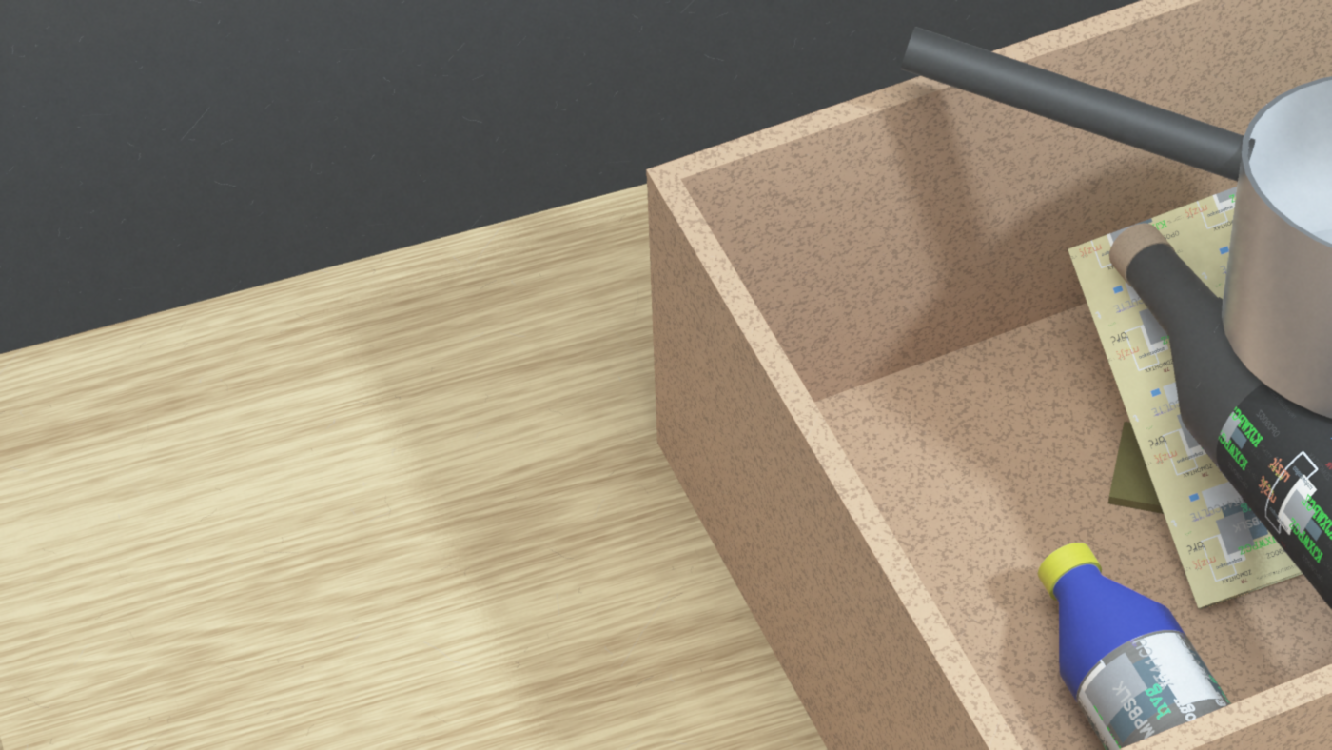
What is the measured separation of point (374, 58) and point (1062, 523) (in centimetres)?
55.2

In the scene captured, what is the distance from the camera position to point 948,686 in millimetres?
1416

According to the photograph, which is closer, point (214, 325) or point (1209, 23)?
point (1209, 23)

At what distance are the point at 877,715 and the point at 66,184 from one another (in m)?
0.716

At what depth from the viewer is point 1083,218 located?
1.762m

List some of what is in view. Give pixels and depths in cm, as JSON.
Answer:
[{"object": "bottle", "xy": [1124, 654], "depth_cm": 160.4}]

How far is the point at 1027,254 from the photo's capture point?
5.791 ft

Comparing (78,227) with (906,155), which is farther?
(78,227)

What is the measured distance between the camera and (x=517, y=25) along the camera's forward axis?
2029 millimetres

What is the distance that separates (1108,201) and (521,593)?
0.379 metres

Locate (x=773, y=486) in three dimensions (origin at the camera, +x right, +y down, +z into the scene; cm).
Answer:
(5.2, 5.4, 157.6)

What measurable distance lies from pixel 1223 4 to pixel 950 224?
0.180m

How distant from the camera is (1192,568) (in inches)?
66.49

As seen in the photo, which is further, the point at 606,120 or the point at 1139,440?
the point at 606,120

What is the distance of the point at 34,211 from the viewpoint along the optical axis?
201.6cm

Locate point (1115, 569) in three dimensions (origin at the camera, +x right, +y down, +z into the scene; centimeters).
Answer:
(23.5, 10.2, 171.0)

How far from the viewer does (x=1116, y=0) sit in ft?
7.205

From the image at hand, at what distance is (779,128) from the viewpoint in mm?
1615
